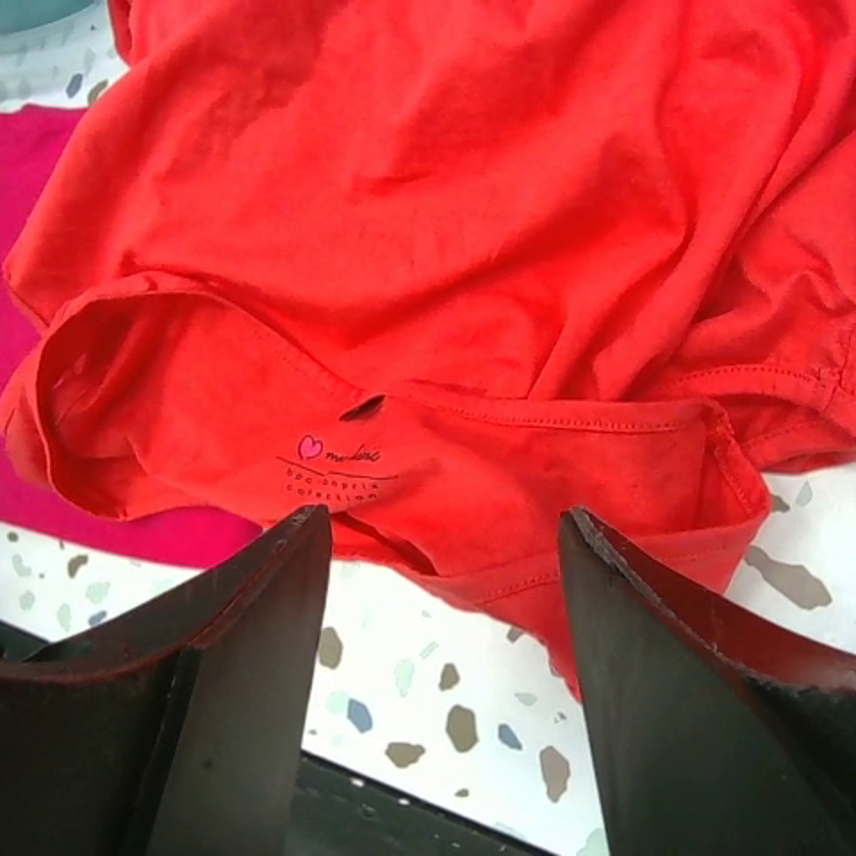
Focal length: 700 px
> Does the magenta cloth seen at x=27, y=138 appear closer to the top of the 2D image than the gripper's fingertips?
yes
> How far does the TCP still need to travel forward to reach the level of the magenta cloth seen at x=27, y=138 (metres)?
0.30
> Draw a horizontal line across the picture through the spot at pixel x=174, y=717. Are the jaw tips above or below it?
above
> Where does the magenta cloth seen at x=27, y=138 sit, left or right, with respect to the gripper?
left
